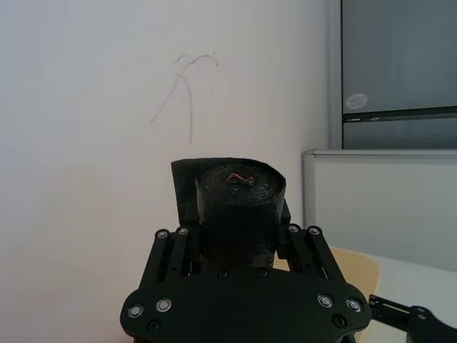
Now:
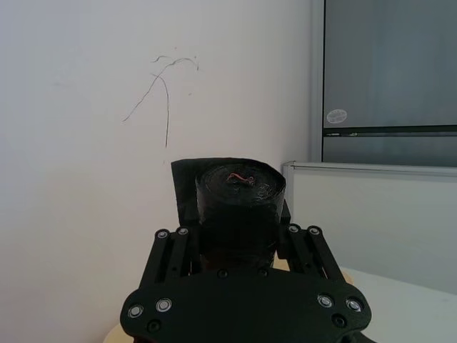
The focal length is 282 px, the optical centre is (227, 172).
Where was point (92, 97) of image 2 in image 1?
[121, 101]
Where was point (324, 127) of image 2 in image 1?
[344, 113]
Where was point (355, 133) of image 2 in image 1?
[377, 118]
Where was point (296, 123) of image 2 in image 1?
[315, 111]
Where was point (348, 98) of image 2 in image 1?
[367, 82]
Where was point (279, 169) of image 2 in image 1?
[298, 159]
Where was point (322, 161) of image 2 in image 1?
[342, 147]
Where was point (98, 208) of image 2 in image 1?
[132, 205]
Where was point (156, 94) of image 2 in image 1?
[179, 93]
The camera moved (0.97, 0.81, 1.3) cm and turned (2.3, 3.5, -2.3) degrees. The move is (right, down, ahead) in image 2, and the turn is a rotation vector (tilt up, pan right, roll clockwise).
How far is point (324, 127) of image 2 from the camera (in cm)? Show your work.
In image 1: (344, 113)
Lens distortion: small
Without the rotation = (344, 113) rotated by (-2.3, -3.5, 2.3) degrees = (325, 130)
Disparity in y = 130 - 127 = 3 px, too small to triangulate
Estimated depth ≈ 98.3 cm
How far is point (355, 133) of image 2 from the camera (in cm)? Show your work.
In image 1: (377, 118)
Lens distortion: small
Without the rotation = (377, 118) rotated by (-2.3, -3.5, 2.3) degrees = (356, 137)
Disparity in y = 137 - 133 = 4 px, too small to triangulate
Estimated depth ≈ 93.7 cm
